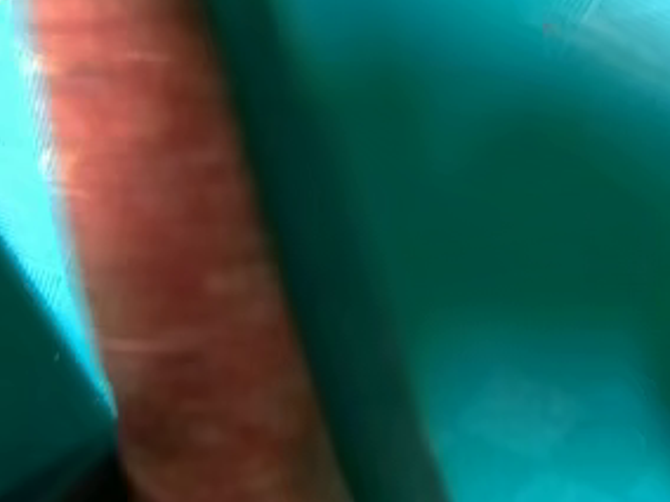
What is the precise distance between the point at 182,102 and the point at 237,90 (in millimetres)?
10

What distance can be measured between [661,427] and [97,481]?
0.218 ft

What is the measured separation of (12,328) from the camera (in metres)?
0.094

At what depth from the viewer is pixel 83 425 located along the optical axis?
101 mm

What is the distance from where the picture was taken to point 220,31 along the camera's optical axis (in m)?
0.076

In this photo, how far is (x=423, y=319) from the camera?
91mm

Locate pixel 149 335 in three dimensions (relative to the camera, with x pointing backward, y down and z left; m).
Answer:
(-0.074, 0.008, 0.017)

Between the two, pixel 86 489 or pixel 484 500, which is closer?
pixel 86 489

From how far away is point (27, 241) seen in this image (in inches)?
3.65

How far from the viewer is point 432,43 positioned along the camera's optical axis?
0.241ft

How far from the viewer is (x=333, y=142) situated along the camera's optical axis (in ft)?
0.264

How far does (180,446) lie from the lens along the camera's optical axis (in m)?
0.077

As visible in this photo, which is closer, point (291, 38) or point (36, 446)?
point (291, 38)

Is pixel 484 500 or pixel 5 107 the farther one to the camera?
pixel 484 500

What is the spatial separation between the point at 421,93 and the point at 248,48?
0.69 inches

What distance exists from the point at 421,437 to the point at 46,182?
54 mm

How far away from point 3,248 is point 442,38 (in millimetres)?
56

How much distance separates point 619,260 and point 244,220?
42 mm

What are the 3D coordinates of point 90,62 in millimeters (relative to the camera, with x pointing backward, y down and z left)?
(-67, -16, 21)

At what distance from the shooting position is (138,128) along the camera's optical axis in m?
0.069

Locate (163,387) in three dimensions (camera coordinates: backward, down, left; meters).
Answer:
(-0.076, 0.013, 0.016)
